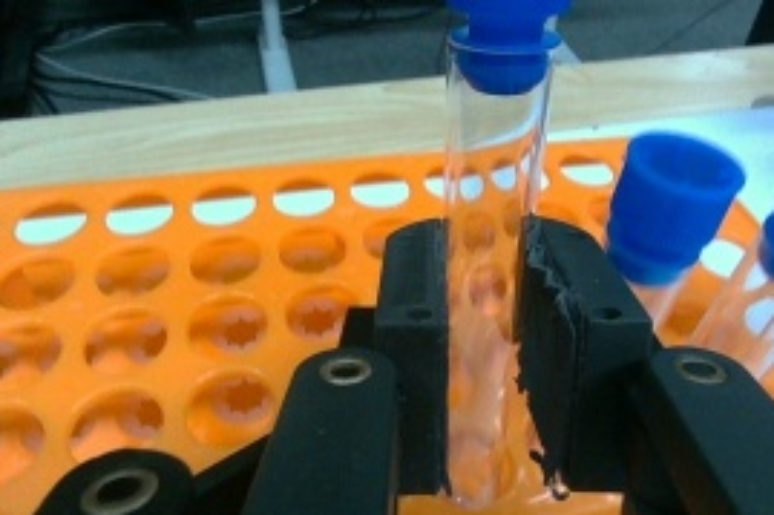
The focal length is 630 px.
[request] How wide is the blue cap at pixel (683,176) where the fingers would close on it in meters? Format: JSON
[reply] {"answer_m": 0.015}
